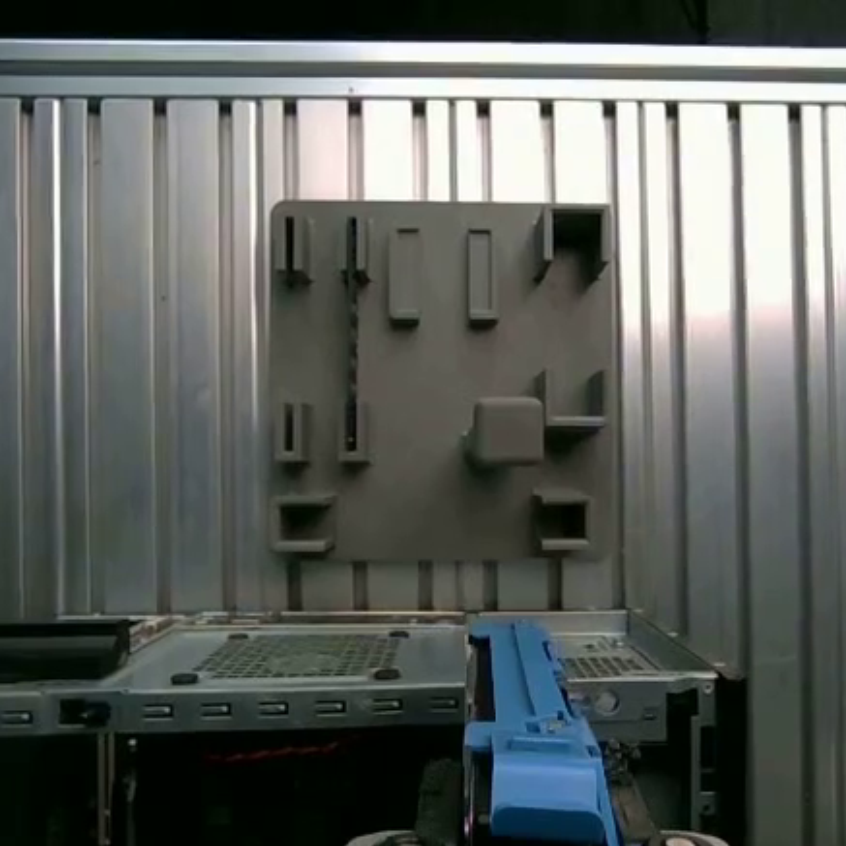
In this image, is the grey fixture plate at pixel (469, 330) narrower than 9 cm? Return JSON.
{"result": false}
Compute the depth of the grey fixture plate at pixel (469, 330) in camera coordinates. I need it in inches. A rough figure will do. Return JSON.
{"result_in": 18}
